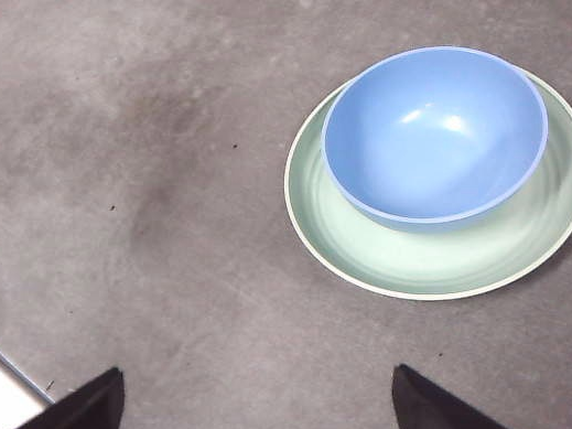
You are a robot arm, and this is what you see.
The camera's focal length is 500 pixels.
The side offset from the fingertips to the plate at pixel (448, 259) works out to 5.1 inches to the right.
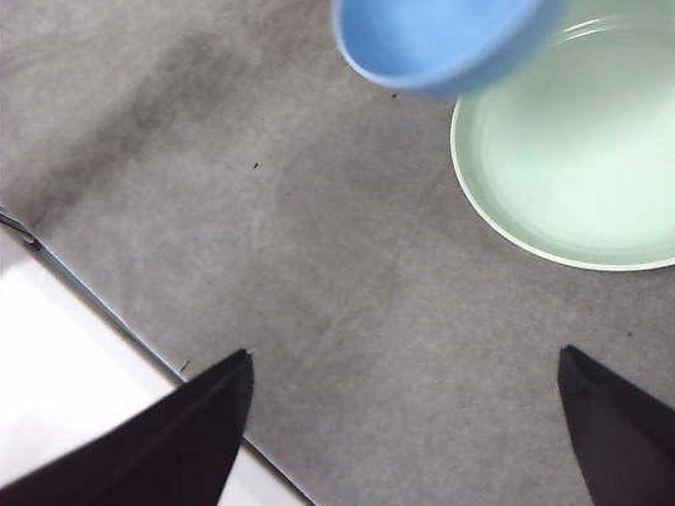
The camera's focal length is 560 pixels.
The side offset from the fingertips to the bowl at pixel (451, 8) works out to 1.2 inches to the right.
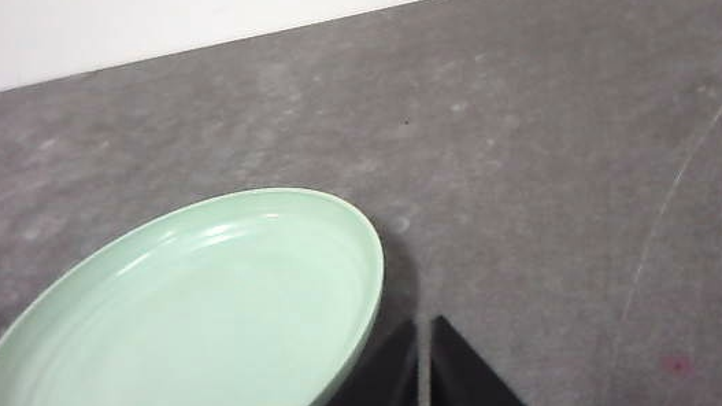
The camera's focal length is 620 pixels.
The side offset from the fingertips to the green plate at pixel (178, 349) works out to 4.8 inches to the left.
